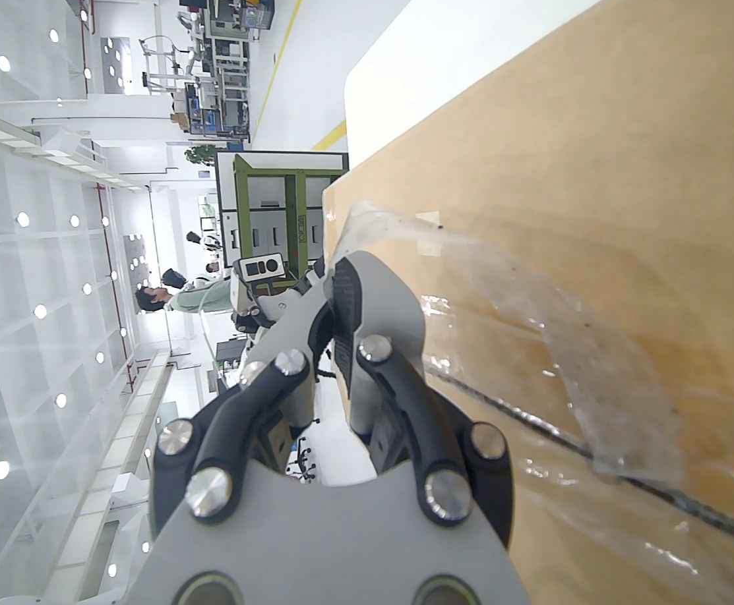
Prompt: Point [240, 312] or point [67, 567]: which one is farther away from the camera?
Response: Point [67, 567]

Prompt: Point [477, 447] or point [365, 300]: which one is farther away from the camera?
Response: Point [365, 300]

Prompt: Point [131, 167] or point [56, 420]: which one is farther away from the camera?
Response: Point [131, 167]

